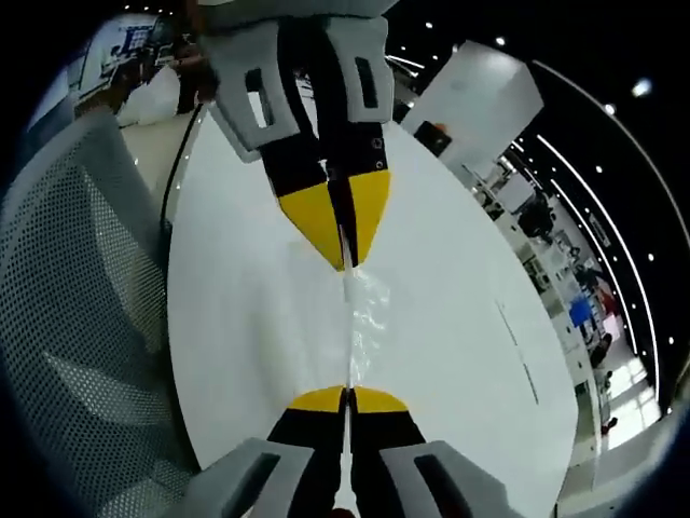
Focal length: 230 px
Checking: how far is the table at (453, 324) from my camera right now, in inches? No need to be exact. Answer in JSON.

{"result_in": 13}

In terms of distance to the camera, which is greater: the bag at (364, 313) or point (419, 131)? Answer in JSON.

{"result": "point (419, 131)"}

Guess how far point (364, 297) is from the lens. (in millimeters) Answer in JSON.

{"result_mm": 265}

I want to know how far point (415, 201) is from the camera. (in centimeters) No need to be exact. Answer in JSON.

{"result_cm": 53}

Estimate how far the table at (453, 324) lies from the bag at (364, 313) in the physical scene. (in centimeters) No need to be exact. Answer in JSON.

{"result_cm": 17}

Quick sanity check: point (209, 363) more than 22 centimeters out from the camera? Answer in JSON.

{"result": false}

